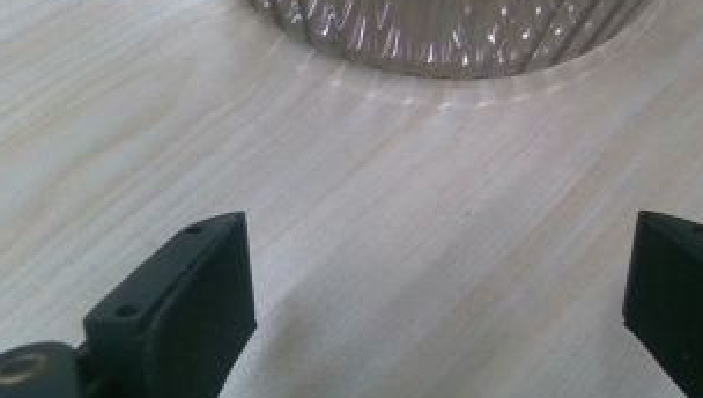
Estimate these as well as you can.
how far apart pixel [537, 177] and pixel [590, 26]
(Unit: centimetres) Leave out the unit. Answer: 4.7
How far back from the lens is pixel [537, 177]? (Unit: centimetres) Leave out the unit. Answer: 14.0
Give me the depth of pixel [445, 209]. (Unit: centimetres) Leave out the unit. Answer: 13.6
